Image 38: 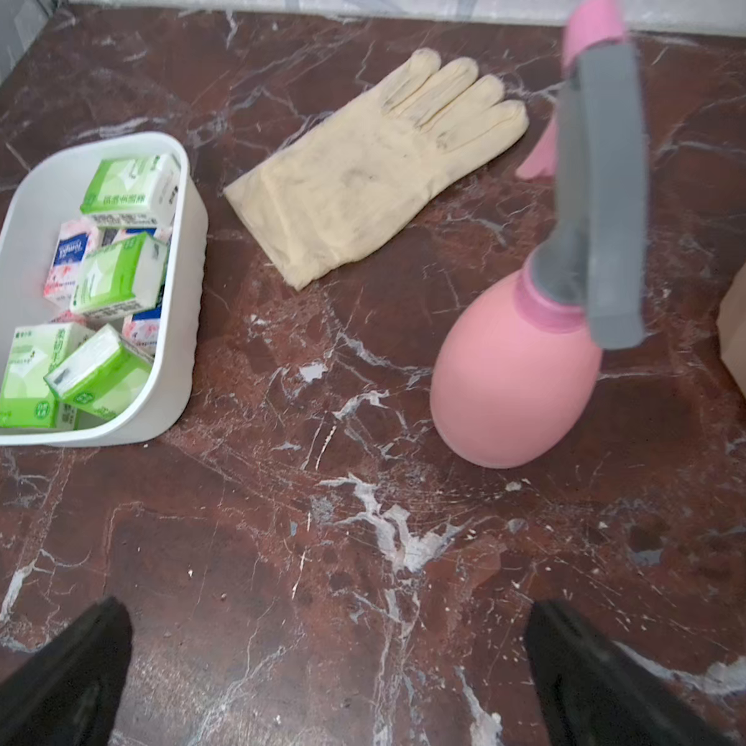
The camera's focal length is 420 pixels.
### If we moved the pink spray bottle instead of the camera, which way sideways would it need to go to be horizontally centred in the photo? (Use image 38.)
Left

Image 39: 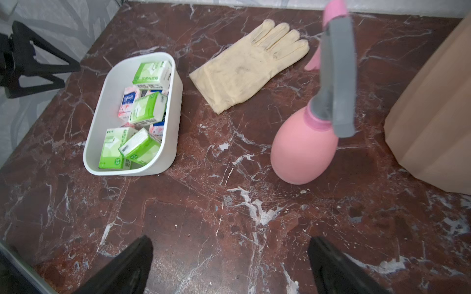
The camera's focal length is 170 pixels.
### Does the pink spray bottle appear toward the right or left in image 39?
Right

